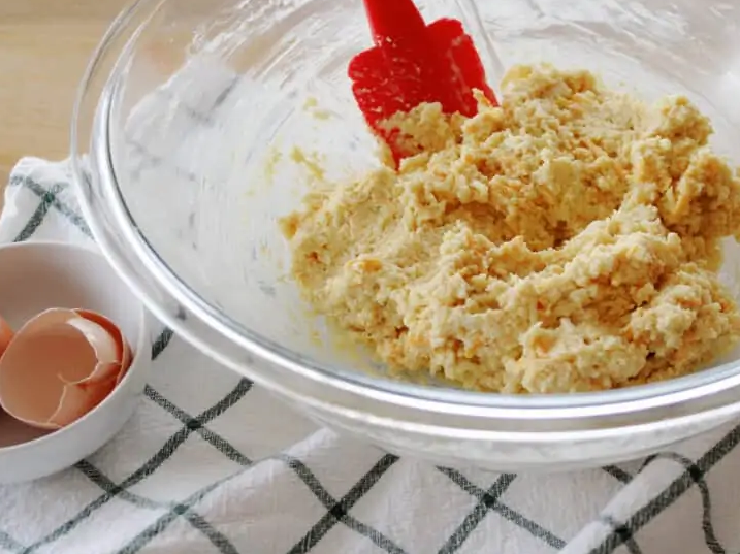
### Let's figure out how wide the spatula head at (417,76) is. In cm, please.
Somewhere near 4.7 cm.

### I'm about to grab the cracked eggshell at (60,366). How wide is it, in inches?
roughly 1.8 in

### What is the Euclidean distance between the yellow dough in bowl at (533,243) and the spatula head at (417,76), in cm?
It comes to 8.2 cm.

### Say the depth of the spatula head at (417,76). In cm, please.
I'd say 56.0 cm.

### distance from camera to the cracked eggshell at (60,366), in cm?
I'd estimate 51.6 cm.

